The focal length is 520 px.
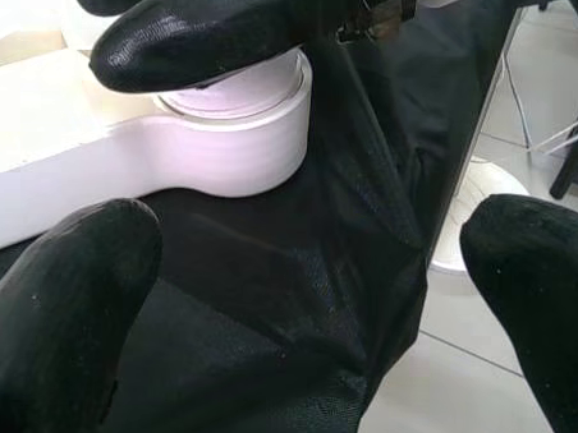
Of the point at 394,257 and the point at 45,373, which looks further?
the point at 394,257

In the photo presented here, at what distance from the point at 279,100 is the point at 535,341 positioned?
10.5 centimetres

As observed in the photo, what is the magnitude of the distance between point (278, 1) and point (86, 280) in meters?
0.073

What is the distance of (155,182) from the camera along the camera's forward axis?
0.177m

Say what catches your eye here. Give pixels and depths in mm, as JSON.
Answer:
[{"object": "socket", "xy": [234, 129], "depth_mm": 157}]

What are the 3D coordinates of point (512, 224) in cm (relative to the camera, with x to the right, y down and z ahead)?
(3.7, 0.1, 8.7)

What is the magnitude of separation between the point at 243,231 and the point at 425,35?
140 millimetres

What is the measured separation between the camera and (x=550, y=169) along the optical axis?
3.280ft

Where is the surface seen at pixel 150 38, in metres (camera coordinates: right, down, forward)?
(-0.030, -0.039, 0.111)

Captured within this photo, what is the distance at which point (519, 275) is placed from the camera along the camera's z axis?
0.083 meters

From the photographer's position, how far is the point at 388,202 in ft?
0.623

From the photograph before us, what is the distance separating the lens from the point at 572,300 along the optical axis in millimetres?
72

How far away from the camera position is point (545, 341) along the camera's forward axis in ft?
0.253

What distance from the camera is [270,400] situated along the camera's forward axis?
13.8 centimetres

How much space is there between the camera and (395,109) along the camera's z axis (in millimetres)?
220

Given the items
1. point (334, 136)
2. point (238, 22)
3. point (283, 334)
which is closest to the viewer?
point (238, 22)

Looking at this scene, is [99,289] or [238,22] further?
[238,22]
